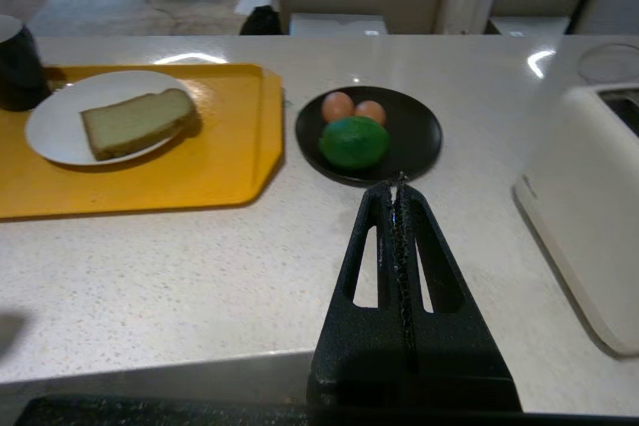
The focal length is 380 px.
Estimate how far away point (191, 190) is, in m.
0.46
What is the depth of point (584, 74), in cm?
68.4
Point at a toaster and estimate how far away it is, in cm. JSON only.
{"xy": [632, 219], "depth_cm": 31.0}
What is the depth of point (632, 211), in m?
0.31
